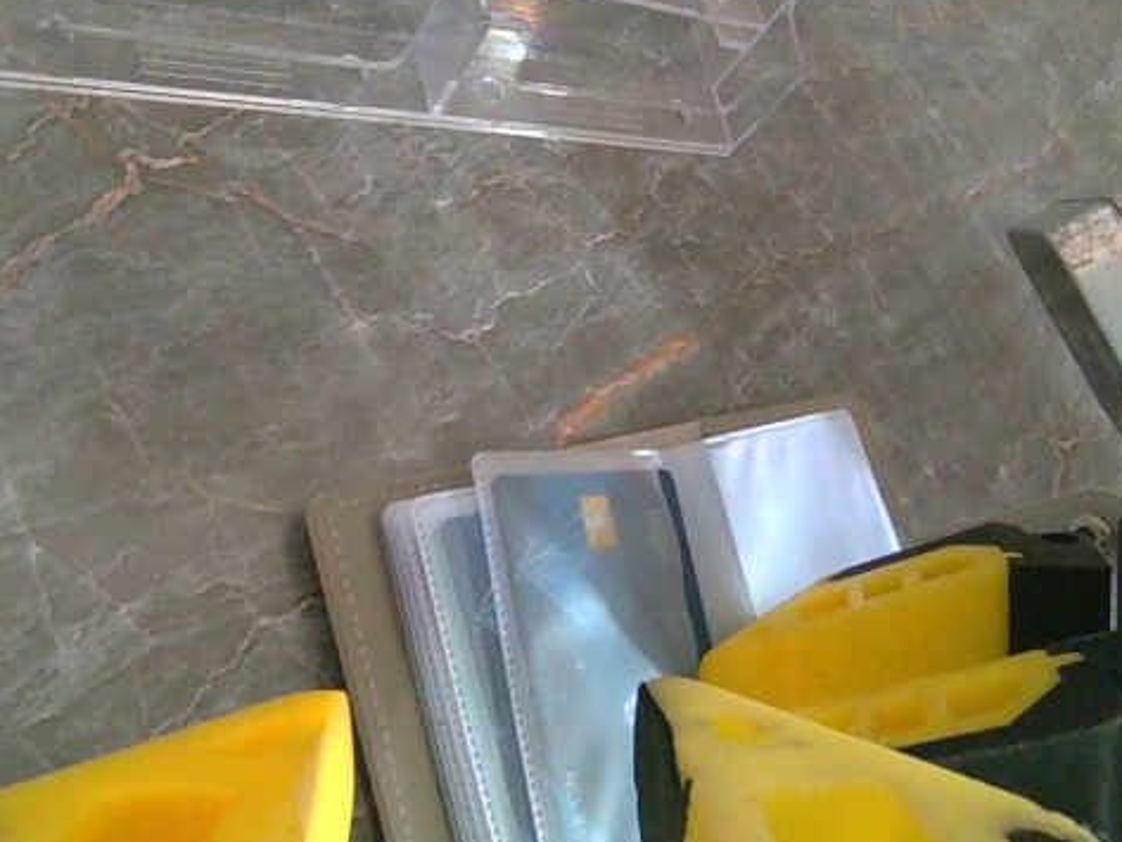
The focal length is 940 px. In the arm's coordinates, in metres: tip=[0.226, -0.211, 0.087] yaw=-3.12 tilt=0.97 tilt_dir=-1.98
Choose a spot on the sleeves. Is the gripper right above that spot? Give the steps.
Sleeves: at (492, 838)
Spot straight below the gripper: (257, 749)
Error right in the image: about 0.041 m
Error up in the image: about -0.015 m
Image right, in the arm's axes = (cos(yaw), sin(yaw)) = (cos(-3.12), sin(-3.12)) = (-1.000, -0.022)
Image up, in the arm's axes = (-sin(yaw), cos(yaw)) = (0.022, -1.000)
Move = error right * image right + error up * image up = 0.041 * (-1.000, -0.022) + (-0.015) * (0.022, -1.000) = (-0.041, 0.014) m
New position = tip + move = (0.226, -0.211) + (-0.041, 0.014) = (0.185, -0.197) m
Length of the move = sqrt((-0.041)^2 + 0.014^2) = 0.043 m
Lined up (within 0.02 m)? 0.043 >= 0.02, so no
